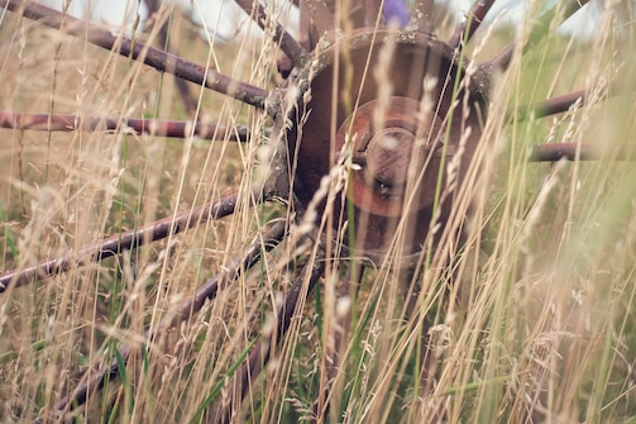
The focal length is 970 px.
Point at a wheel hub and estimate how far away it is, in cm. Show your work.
Position in the image: (387, 136)
Edge pixels: (374, 262), (395, 32)
Apparent size = √((395 − 374)² + (262 − 32)²) = 231 px
True size ≈ 19.7 cm
Depth = focal length × true size / apparent size = 970 × 19.7 / 231 = 82.7 cm
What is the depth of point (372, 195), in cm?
83.4
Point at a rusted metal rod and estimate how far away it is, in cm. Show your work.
Position in the image: (175, 317)
Edge pixels: (58, 410), (283, 228)
Apparent size = √((283 − 58)² + (410 − 228)²) = 289 px
True size ≈ 24.1 cm
Depth = focal length × true size / apparent size = 970 × 24.1 / 289 = 80.9 cm
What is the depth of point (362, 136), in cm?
82.7
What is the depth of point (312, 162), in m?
0.840
